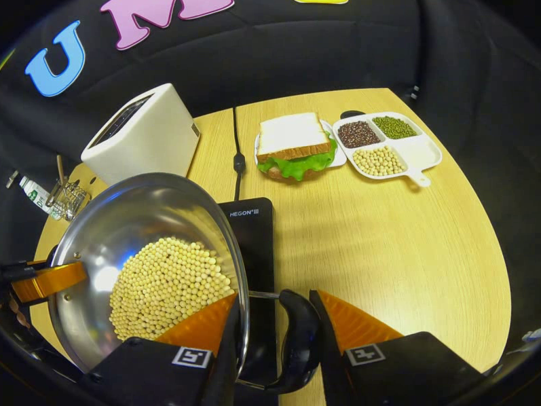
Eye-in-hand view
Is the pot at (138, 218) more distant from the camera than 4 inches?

Yes

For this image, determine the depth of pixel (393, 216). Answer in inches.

9.2 inches

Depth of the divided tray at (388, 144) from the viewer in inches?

11.2 inches

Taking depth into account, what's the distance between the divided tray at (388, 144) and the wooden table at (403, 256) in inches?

7.4 inches

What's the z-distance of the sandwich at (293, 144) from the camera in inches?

11.1 inches

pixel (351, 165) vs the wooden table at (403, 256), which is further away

Pixel (351, 165)

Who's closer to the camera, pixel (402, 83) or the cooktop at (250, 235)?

The cooktop at (250, 235)

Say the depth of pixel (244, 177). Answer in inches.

13.3 inches

